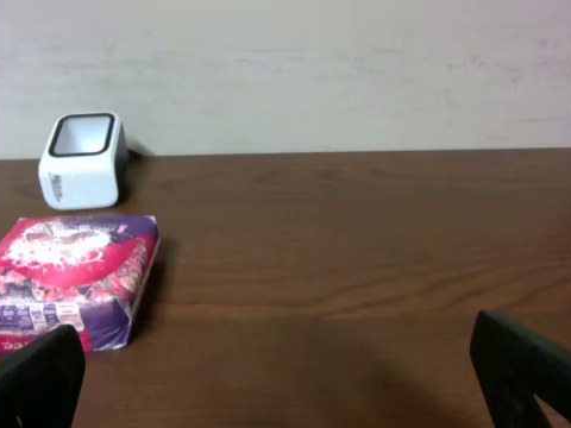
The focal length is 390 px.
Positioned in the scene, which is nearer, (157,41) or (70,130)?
(70,130)

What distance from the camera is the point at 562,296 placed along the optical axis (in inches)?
13.64

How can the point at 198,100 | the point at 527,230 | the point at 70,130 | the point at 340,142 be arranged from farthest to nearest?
the point at 340,142 → the point at 198,100 → the point at 70,130 → the point at 527,230

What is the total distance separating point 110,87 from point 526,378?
0.599 meters

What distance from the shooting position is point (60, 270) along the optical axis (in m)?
0.277

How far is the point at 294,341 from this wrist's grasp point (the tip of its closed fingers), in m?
0.216

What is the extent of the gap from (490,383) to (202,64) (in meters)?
0.541

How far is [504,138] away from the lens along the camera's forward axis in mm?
625

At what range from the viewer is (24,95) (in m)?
0.544

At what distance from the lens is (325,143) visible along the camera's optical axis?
61.0 centimetres

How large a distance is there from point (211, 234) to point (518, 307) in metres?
0.297

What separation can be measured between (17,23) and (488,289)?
2.127 feet

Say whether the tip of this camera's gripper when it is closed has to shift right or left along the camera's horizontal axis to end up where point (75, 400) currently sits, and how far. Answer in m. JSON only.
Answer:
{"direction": "left", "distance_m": 0.046}

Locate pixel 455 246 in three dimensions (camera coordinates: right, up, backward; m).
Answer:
(0.175, -0.034, -0.408)

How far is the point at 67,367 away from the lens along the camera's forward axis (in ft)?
0.286

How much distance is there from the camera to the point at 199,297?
1.115ft

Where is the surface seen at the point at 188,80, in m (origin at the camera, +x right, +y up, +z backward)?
(-0.140, 0.193, -0.550)

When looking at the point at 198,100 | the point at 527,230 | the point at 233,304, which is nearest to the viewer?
the point at 233,304

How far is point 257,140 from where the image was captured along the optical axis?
23.72 inches

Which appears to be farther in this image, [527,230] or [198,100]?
[198,100]

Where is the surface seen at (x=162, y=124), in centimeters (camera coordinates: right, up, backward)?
(-18.8, 13.7, -58.0)

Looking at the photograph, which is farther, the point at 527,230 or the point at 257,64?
the point at 257,64

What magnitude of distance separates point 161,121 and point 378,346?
0.452 meters

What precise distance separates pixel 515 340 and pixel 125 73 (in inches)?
22.87

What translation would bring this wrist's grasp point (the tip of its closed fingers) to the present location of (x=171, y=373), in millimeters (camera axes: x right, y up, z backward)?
(-77, -81, -179)

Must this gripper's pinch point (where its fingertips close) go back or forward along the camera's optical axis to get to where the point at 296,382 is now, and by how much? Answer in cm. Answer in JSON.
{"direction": "forward", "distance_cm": 17.5}

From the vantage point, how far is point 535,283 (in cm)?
35.9
